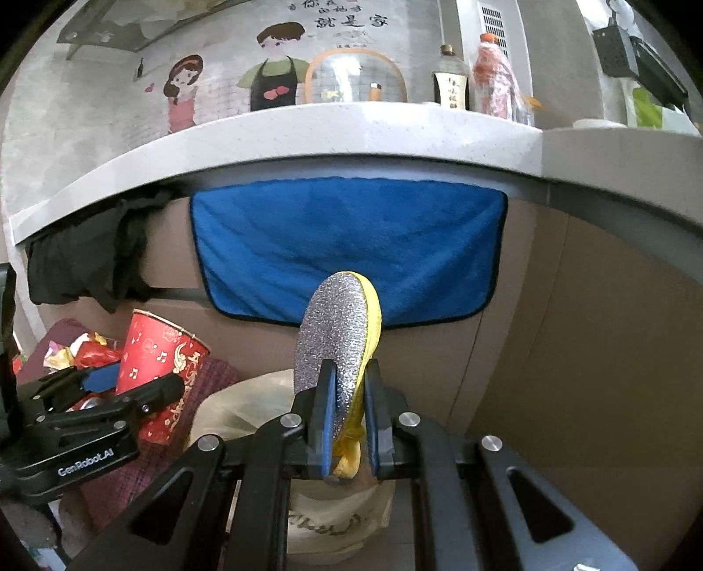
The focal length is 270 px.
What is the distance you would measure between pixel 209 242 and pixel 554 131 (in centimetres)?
39.4

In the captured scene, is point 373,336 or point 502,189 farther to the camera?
point 502,189

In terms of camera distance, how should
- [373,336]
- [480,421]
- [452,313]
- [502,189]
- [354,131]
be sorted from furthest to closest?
[480,421], [452,313], [502,189], [354,131], [373,336]

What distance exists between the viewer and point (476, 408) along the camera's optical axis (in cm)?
39.9

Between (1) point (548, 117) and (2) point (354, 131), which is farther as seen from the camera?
(1) point (548, 117)

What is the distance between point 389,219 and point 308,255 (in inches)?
3.72

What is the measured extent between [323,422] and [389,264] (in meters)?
0.227

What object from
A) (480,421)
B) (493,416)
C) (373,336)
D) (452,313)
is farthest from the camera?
(480,421)

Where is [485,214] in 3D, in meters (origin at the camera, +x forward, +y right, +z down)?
(0.253, 0.144, -0.089)

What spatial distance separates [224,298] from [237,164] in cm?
16.6

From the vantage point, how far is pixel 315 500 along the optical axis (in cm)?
20.2

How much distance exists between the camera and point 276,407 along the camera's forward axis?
0.307 m

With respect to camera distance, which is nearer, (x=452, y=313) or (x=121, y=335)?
(x=452, y=313)

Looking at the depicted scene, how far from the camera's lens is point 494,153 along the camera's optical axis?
209mm

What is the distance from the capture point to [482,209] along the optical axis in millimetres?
251

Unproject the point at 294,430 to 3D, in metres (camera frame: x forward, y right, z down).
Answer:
(0.072, -0.016, 0.039)

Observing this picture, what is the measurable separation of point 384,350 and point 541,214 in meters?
0.264

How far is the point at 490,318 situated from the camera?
319 mm

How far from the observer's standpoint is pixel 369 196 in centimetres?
25.7

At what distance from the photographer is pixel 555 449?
18.0cm

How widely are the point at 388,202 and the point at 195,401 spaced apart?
359 millimetres

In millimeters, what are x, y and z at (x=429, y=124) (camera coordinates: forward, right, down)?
(205, 74, -160)

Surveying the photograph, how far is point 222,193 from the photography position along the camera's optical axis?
267mm
